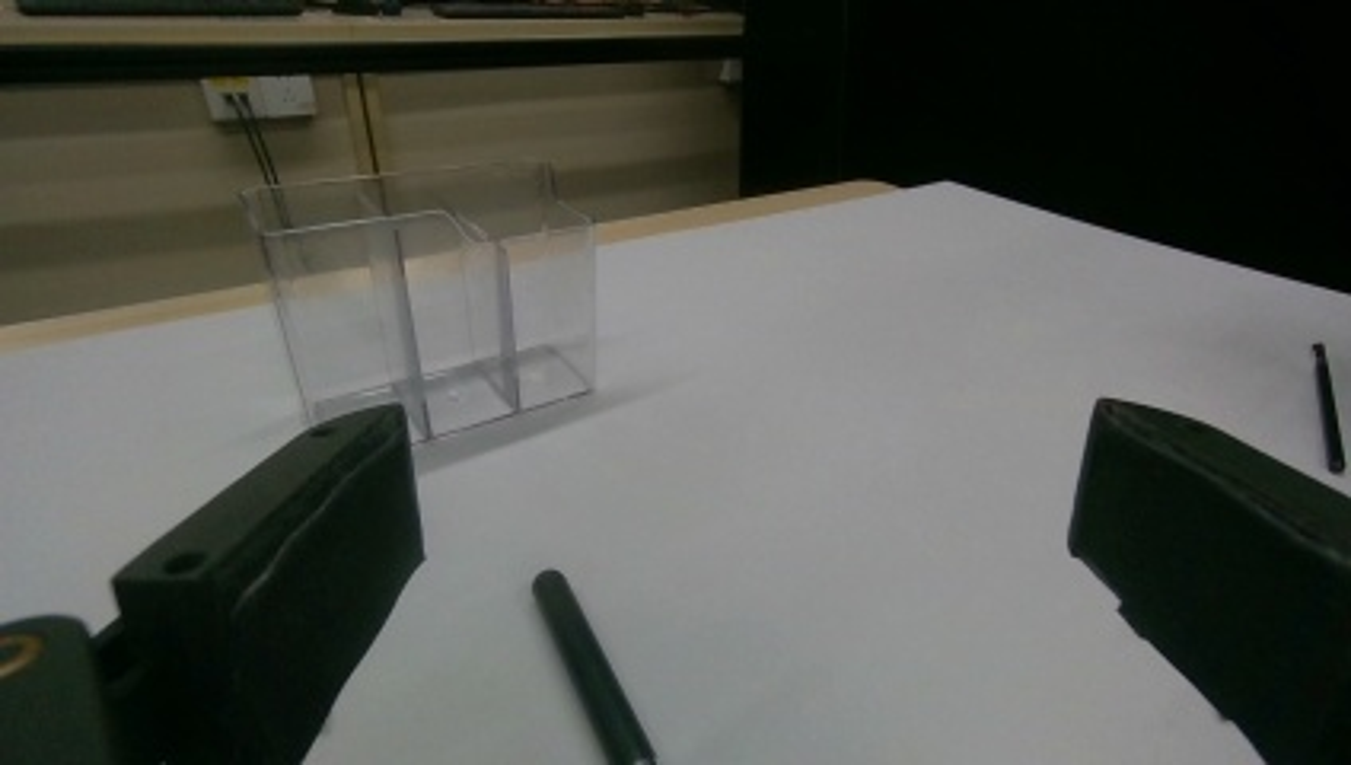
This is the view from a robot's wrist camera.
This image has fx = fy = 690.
the organizer breadth - 12.5 centimetres
more distant of the pen at x=613, y=715 / the organizer - the organizer
